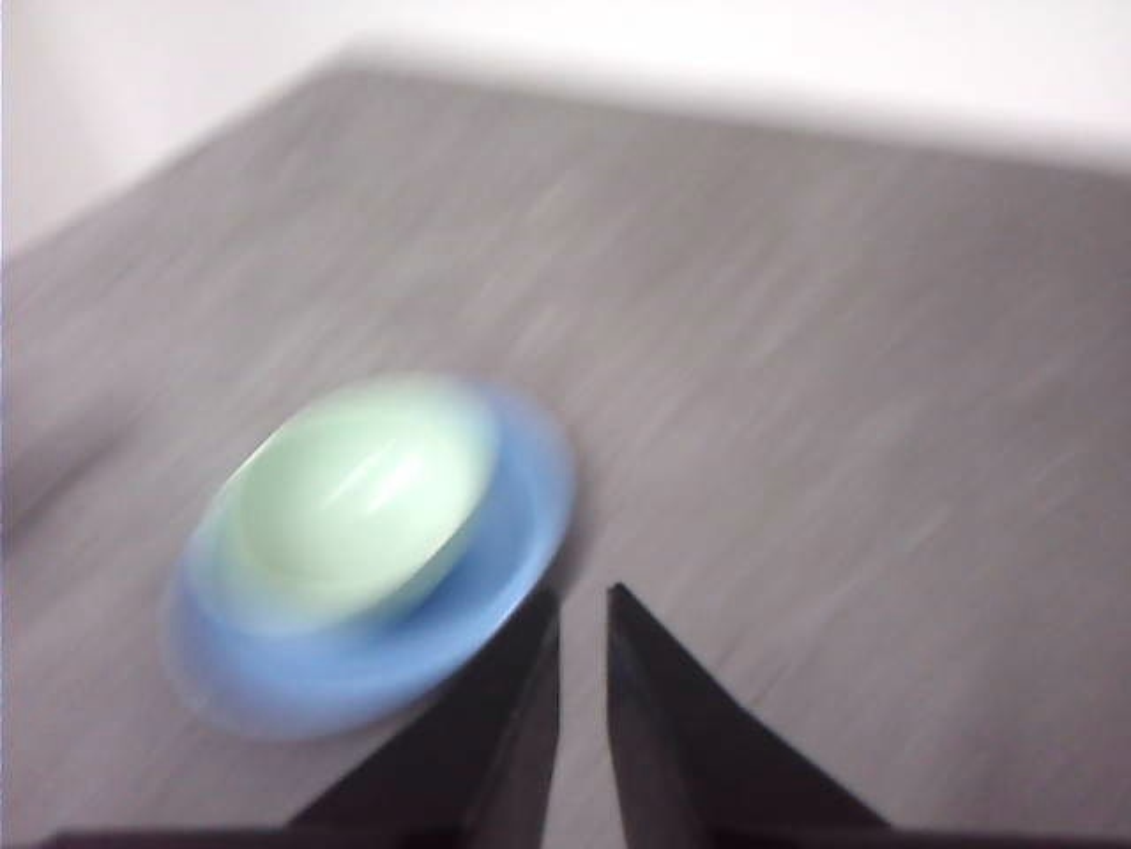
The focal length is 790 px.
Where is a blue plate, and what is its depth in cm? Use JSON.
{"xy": [260, 685], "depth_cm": 39.1}
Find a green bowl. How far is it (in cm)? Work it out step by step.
Pixel: (350, 508)
Edges: (221, 522), (488, 483)
Size in the image = sqrt((488 - 221)^2 + (522 - 483)^2) = 270 px
True size: about 14.1 cm
Distance = focal length * true size / size in the image = 790 * 14.1 / 270 = 41.3 cm
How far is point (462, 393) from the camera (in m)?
0.537
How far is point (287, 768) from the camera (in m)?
0.367
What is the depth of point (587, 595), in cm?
41.2
